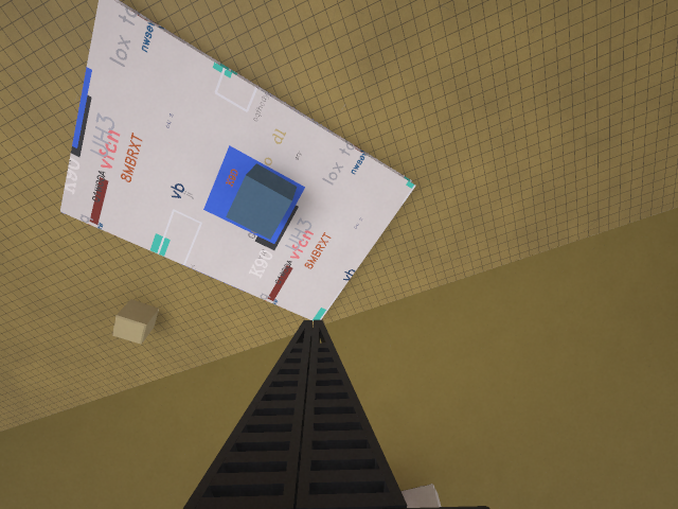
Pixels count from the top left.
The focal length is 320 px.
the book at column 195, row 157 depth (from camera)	0.24 meters
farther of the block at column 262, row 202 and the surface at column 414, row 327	the surface at column 414, row 327
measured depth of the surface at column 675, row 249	1.09 meters
